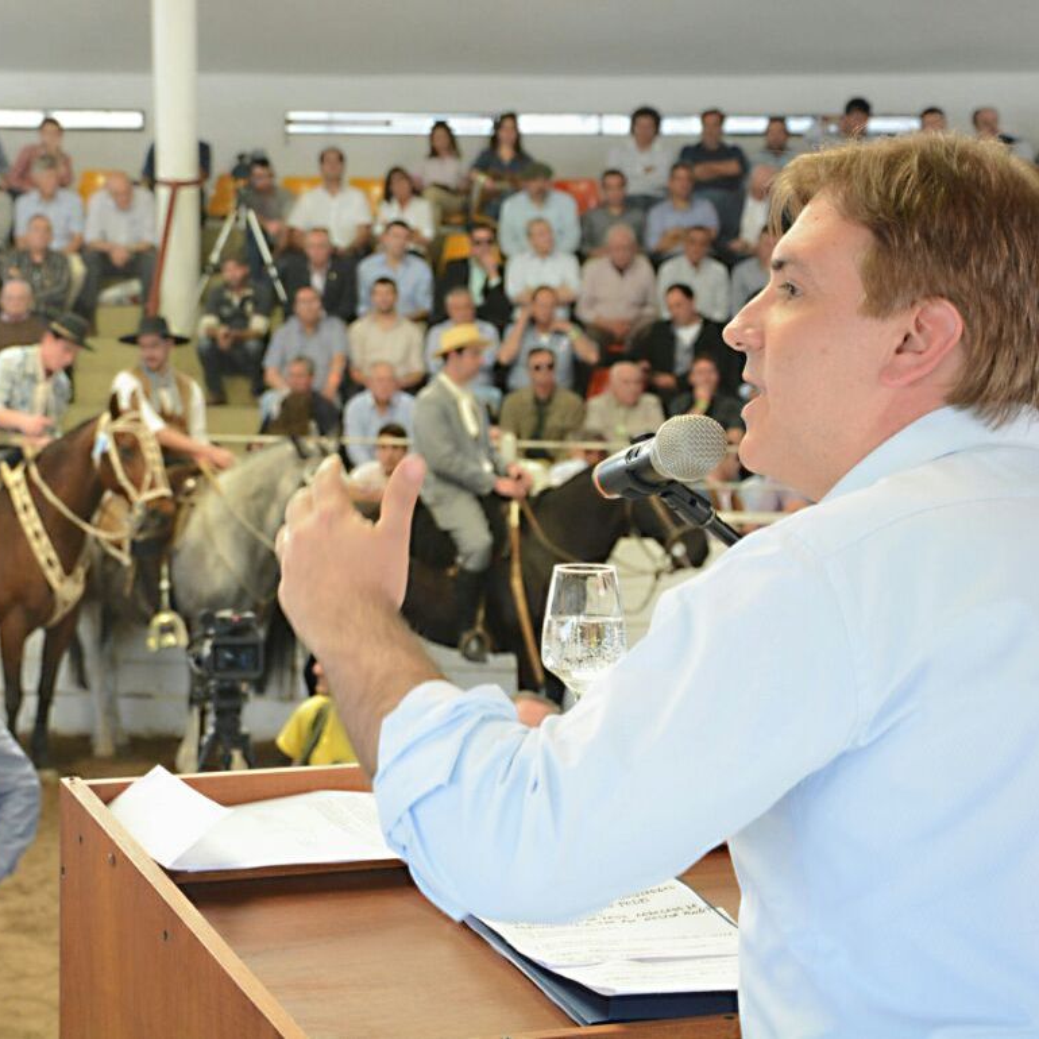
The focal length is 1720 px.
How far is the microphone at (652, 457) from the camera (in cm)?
153.7
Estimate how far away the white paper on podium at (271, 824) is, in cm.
191.7
